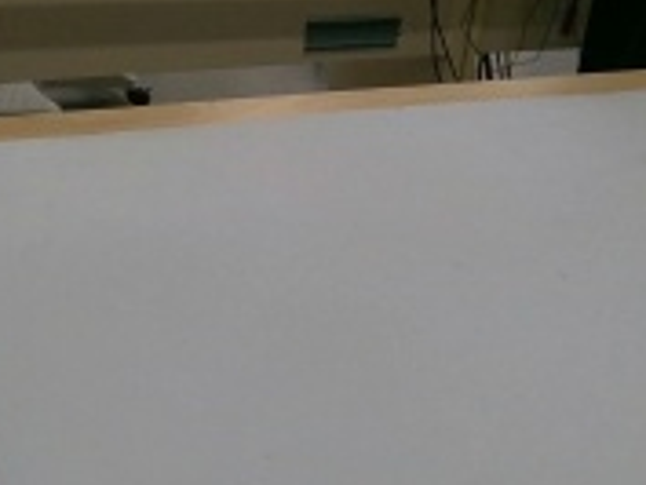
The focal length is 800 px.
point (622,392) camera distance = 0.269m
line length point (111,402) to point (96,71) = 1.339m
direct distance point (428,435)–point (622,392) = 0.074m
point (111,402) z-depth = 0.238m
real distance point (71,96) to point (560,260) = 1.633m
point (96,71) distance from viewpoint = 1.475m
camera depth of point (403,220) = 0.369m
